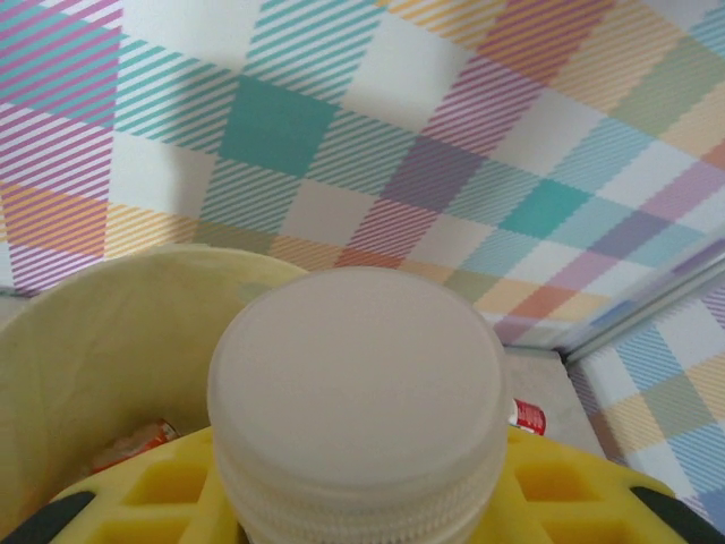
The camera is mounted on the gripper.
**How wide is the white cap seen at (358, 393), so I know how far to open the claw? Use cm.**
4.0 cm

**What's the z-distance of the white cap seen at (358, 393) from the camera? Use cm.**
5.7 cm

